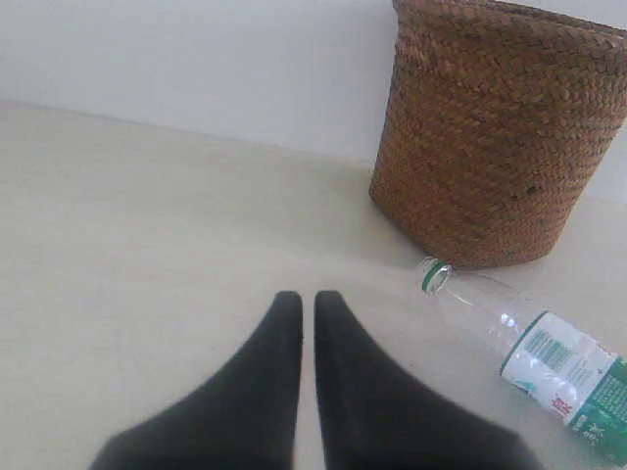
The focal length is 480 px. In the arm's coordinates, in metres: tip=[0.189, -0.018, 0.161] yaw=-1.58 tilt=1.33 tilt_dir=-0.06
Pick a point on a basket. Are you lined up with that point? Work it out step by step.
Basket: pixel (490, 132)
Spot straight below the gripper: below the picture
Offset right in the picture ≈ 0.164 m
Offset up in the picture ≈ 0.297 m
Picture right, in the arm's axes = (cos(yaw), sin(yaw)) = (cos(-1.58), sin(-1.58)) = (-0.009, -1.000)
Picture up, in the arm's axes = (-sin(yaw), cos(yaw)) = (1.000, -0.009)
Move = offset right × picture right + offset up × picture up = 0.164 × (-0.009, -1.000) + 0.297 × (1.000, -0.009) = (0.296, -0.167) m
New position = tip + move = (0.189, -0.018) + (0.296, -0.167) = (0.485, -0.185) m
Length of the move = √(0.296² + (-0.167)²) = 0.340 m
Lined up (within 0.02 m)? 0.340 ≥ 0.02, so no
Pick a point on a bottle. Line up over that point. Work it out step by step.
Bottle: pixel (533, 354)
Spot straight below the gripper: below the picture
Offset right in the picture ≈ 0.197 m
Offset up in the picture ≈ 0.154 m
Picture right, in the arm's axes = (cos(yaw), sin(yaw)) = (cos(-1.58), sin(-1.58)) = (-0.009, -1.000)
Picture up, in the arm's axes = (-sin(yaw), cos(yaw)) = (1.000, -0.009)
Move = offset right × picture right + offset up × picture up = 0.197 × (-0.009, -1.000) + 0.154 × (1.000, -0.009) = (0.152, -0.198) m
New position = tip + move = (0.189, -0.018) + (0.152, -0.198) = (0.341, -0.216) m
Length of the move = √(0.152² + (-0.198)²) = 0.250 m
Lined up before the move (within 0.02 m)? 0.250 ≥ 0.02, so no
